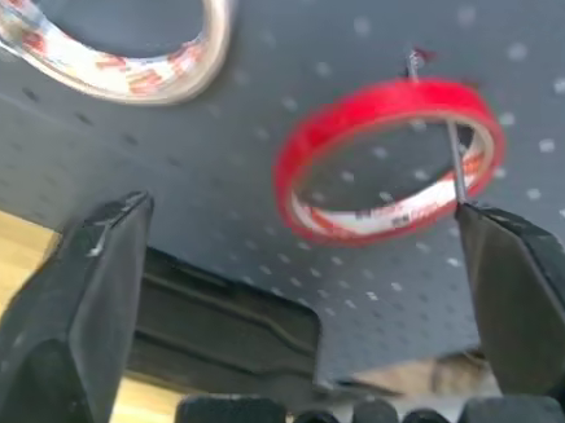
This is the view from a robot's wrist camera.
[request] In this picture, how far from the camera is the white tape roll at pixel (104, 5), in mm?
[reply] Somewhere near 185 millimeters.
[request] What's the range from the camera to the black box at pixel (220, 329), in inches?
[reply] Maybe 14 inches.
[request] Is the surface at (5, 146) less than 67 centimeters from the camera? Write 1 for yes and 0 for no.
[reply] 1
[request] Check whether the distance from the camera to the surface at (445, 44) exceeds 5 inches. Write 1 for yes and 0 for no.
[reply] 1
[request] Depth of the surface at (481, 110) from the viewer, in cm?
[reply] Depth: 20 centimeters.
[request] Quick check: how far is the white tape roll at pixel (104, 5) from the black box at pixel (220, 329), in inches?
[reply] Roughly 9 inches in a straight line.
